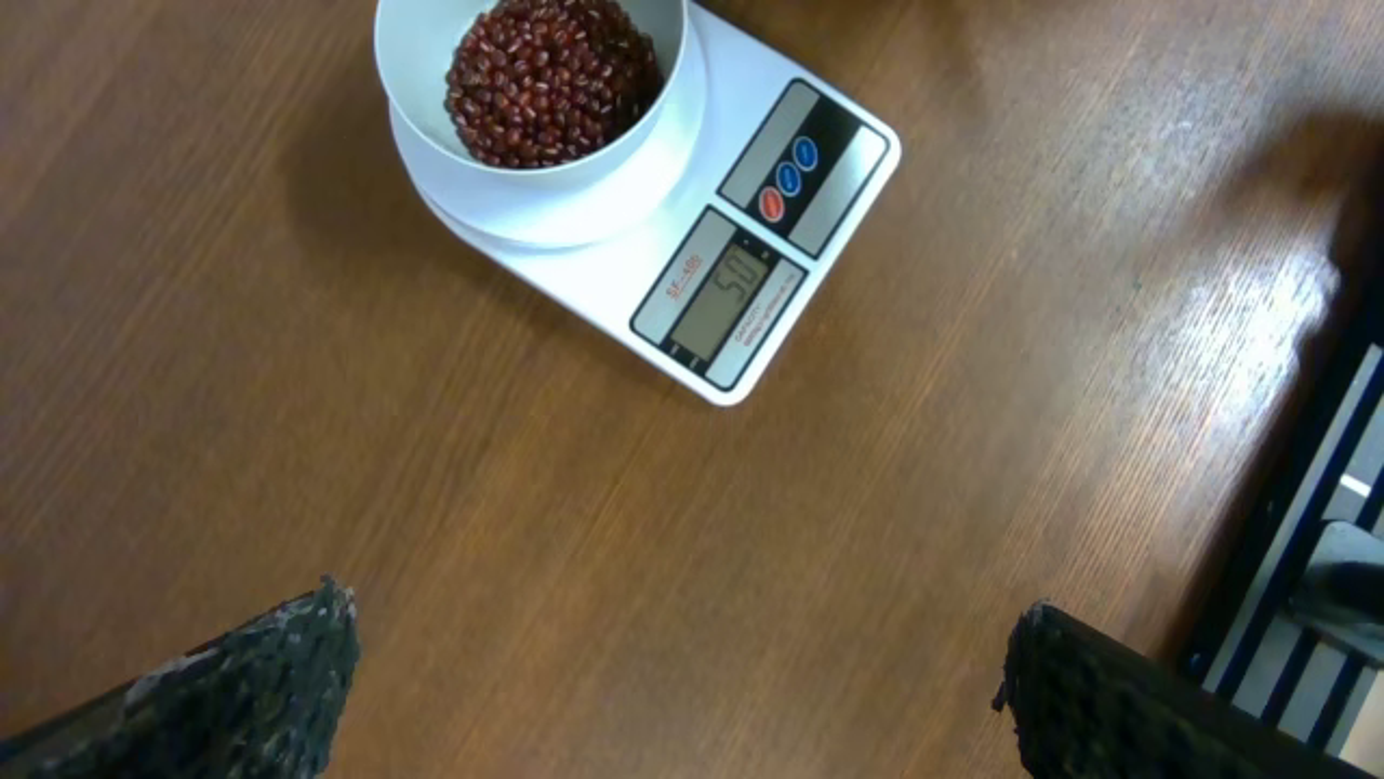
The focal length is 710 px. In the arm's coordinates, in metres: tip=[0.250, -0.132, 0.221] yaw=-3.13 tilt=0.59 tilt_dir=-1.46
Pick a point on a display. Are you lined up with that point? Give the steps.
Display: at (738, 278)
Spot straight below the gripper: (723, 527)
Gap right in the image: about 0.006 m
Gap up in the image: about 0.112 m
Image right, in the arm's axes = (cos(yaw), sin(yaw)) = (cos(-3.13), sin(-3.13)) = (-1.000, -0.012)
Image up, in the arm's axes = (-sin(yaw), cos(yaw)) = (0.012, -1.000)
Move = gap right * image right + gap up * image up = 0.006 * (-1.000, -0.012) + 0.112 * (0.012, -1.000) = (-0.005, -0.112) m
Target = tip + move = (0.250, -0.132) + (-0.005, -0.112) = (0.245, -0.244) m
Distance to move = sqrt((-0.005)^2 + (-0.112)^2) = 0.112 m
Lined up (within 0.02 m)? 0.112 >= 0.02, so no
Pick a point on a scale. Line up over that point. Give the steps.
Scale: at (684, 249)
Spot straight below the gripper: (723, 527)
Gap right in the image: about -0.019 m
Gap up in the image: about 0.124 m
Image right, in the arm's axes = (cos(yaw), sin(yaw)) = (cos(-3.13), sin(-3.13)) = (-1.000, -0.012)
Image up, in the arm's axes = (-sin(yaw), cos(yaw)) = (0.012, -1.000)
Move = gap right * image right + gap up * image up = -0.019 * (-1.000, -0.012) + 0.124 * (0.012, -1.000) = (0.020, -0.124) m
Target = tip + move = (0.250, -0.132) + (0.020, -0.124) = (0.270, -0.256) m
Distance to move = sqrt(0.020^2 + (-0.124)^2) = 0.126 m
Lined up to begin with (within 0.02 m)? 0.126 >= 0.02, so no
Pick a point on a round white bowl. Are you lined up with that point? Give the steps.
Round white bowl: at (416, 53)
Spot straight below the gripper: (723, 527)
Gap right in the image: about -0.124 m
Gap up in the image: about 0.190 m
Image right, in the arm's axes = (cos(yaw), sin(yaw)) = (cos(-3.13), sin(-3.13)) = (-1.000, -0.012)
Image up, in the arm's axes = (-sin(yaw), cos(yaw)) = (0.012, -1.000)
Move = gap right * image right + gap up * image up = -0.124 * (-1.000, -0.012) + 0.190 * (0.012, -1.000) = (0.126, -0.189) m
Target = tip + move = (0.250, -0.132) + (0.126, -0.189) = (0.376, -0.321) m
Distance to move = sqrt(0.126^2 + (-0.189)^2) = 0.227 m
Lined up (within 0.02 m)? 0.227 >= 0.02, so no
